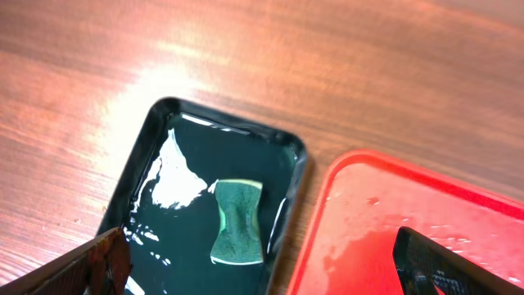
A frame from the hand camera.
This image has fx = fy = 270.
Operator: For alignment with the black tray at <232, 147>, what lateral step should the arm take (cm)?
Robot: Left 3.8 cm.
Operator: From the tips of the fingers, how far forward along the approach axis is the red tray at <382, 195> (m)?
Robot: Approx. 0.191 m.
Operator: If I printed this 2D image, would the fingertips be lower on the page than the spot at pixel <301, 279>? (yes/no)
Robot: No.
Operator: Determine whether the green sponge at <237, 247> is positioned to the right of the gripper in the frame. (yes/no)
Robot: No.
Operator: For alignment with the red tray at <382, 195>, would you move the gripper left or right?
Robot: Right.
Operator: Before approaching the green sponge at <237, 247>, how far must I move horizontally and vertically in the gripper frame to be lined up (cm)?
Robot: Left 2.5 cm / down 14.3 cm.
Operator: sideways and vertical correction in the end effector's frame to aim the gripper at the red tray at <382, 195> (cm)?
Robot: Right 14.5 cm / down 11.9 cm.
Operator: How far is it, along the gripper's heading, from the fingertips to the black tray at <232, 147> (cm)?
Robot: Approx. 22.6 cm.
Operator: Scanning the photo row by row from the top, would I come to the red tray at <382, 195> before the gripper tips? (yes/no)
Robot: Yes.
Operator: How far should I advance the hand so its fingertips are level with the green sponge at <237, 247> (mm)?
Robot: Approx. 133 mm.
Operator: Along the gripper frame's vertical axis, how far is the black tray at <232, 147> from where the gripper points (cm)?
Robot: Down 7.3 cm.
